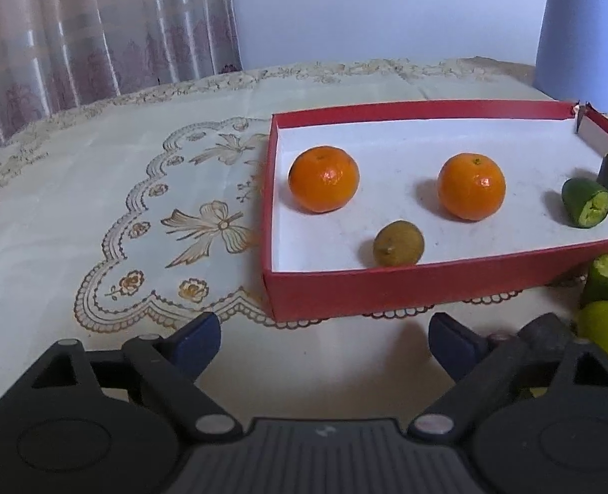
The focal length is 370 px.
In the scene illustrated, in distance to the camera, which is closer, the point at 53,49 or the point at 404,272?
the point at 404,272

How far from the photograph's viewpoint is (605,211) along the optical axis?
0.615 feet

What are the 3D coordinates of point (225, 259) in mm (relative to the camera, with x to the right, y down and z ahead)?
(-45, 8, 214)

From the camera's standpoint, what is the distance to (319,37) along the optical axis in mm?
1051

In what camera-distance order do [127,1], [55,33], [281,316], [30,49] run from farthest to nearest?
[127,1] > [55,33] > [30,49] > [281,316]

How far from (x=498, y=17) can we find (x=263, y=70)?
31.06 inches

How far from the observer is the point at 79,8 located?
63.6 cm

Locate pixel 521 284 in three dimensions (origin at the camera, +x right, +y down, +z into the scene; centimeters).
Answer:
(10.9, 2.1, 16.6)

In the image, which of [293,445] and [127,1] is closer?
[293,445]

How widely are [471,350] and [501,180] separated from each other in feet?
0.460

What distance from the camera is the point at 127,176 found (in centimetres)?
31.2

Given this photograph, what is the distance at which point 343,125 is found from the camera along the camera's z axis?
11.70 inches

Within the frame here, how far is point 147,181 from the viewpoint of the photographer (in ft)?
0.984

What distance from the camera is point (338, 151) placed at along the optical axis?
0.230 meters

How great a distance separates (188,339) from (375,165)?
0.677ft

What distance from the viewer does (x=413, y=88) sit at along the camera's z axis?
421mm

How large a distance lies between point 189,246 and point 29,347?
0.399ft

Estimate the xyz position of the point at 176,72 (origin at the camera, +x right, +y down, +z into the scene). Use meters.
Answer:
(-0.409, -0.541, 1.036)

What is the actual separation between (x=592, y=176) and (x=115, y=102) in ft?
2.081

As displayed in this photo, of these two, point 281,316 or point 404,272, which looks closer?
point 404,272

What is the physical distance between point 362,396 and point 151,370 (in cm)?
9.1

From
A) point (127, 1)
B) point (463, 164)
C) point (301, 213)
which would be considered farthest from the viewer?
point (127, 1)

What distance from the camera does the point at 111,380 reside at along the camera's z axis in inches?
3.47
